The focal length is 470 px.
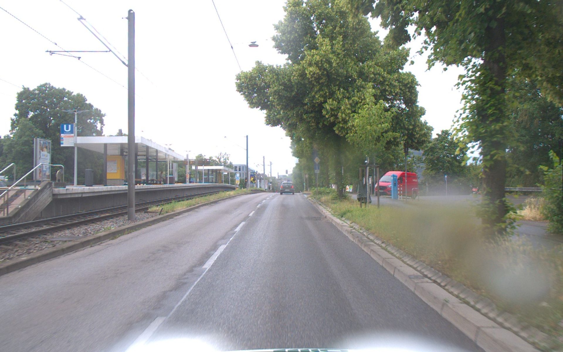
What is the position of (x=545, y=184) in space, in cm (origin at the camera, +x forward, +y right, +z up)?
(1308, 718, -31)

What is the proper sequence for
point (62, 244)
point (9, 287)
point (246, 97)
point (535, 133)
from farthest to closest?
point (535, 133)
point (246, 97)
point (62, 244)
point (9, 287)

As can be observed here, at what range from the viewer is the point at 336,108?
1019 inches

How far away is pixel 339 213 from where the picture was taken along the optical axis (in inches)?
736

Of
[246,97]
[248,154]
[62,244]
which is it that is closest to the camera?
[62,244]

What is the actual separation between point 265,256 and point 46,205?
1219 centimetres

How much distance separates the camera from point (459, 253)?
768 centimetres

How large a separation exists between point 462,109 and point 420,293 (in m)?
3.36

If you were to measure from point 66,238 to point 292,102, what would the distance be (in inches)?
719

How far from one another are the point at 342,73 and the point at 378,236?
16713mm

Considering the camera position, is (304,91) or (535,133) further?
(535,133)

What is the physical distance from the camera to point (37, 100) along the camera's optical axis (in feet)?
248

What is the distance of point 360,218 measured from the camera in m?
14.8

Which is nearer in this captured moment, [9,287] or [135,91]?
[9,287]

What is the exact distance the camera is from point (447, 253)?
788 cm

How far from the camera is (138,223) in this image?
15.2 m

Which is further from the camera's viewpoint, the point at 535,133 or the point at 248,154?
the point at 248,154

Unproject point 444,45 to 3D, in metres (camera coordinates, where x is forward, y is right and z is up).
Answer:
(8.27, 2.76, 2.13)

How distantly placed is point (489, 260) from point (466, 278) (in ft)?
3.90

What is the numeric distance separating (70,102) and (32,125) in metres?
7.75

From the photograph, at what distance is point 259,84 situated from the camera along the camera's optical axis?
27.9 m

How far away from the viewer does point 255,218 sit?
728 inches

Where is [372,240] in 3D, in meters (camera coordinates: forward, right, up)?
(10.96, 2.00, -1.50)
